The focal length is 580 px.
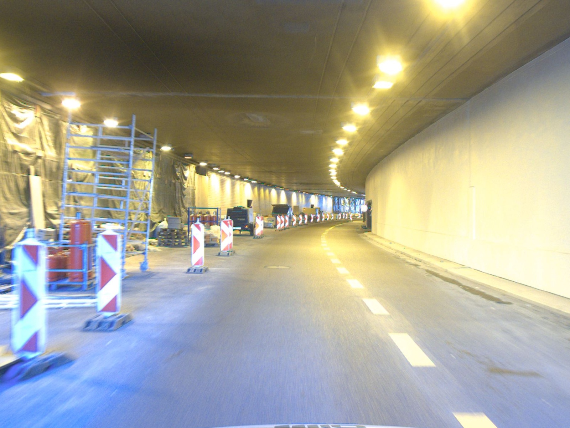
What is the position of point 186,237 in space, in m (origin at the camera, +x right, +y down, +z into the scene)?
(-4.39, 1.00, 25.61)

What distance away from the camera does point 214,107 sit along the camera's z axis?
17.3 meters

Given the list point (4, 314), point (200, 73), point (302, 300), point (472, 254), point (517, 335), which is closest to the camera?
point (517, 335)

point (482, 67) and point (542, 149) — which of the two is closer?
point (542, 149)

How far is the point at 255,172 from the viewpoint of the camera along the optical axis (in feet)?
153

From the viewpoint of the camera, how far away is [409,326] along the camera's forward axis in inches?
309

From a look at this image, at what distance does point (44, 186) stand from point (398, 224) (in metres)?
16.7

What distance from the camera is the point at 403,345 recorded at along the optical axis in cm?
677

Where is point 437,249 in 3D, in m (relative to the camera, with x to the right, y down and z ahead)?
(5.09, 1.13, 19.12)

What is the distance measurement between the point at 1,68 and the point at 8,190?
9.71 feet

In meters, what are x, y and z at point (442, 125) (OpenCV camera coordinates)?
(5.07, -2.73, 18.48)

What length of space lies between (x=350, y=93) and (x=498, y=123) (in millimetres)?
3740

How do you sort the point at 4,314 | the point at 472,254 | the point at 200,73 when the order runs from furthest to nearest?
the point at 472,254 → the point at 200,73 → the point at 4,314

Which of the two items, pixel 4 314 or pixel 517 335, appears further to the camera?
pixel 4 314

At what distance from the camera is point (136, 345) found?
6544 mm

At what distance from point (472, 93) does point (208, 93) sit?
22.4 feet

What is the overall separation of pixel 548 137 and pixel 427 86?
382 cm

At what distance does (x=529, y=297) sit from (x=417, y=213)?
12345 mm

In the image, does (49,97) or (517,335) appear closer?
(517,335)

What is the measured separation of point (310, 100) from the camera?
15983mm

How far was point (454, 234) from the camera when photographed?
56.2 ft

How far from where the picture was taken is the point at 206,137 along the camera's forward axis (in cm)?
2456

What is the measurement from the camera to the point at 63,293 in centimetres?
1068
